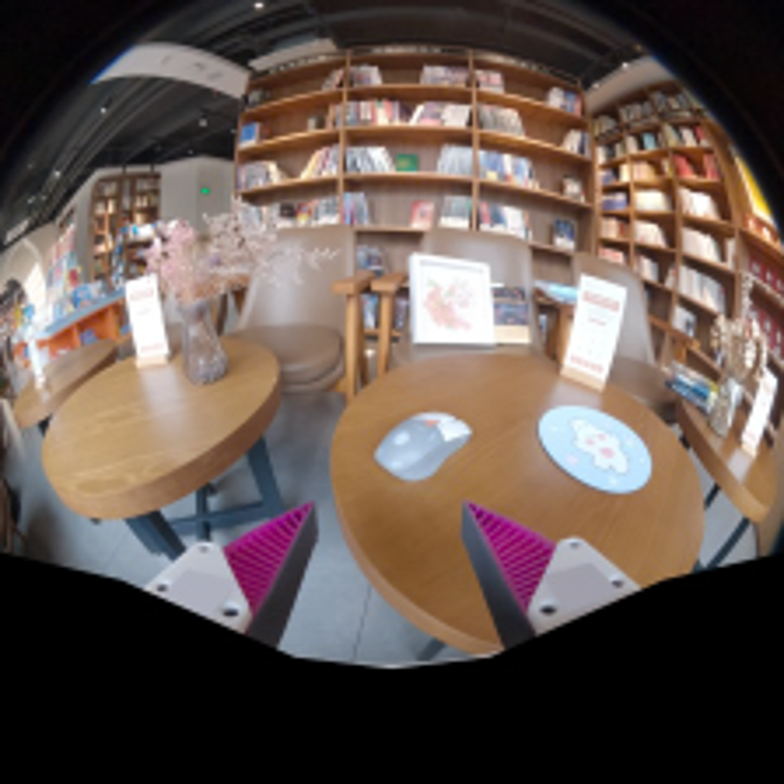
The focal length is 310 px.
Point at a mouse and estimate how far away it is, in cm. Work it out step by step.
Location: (421, 446)
Edges: (403, 424), (440, 461)
Apparent size = √((440 - 403)² + (461 - 424)²) = 52 px
Real size ≈ 5.9 cm
Depth = focal length · real size / apparent size = 310 · 5.9 / 52 = 35.2 cm
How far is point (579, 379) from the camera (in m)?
0.553
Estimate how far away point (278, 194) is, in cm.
183.6
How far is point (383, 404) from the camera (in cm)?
45.7
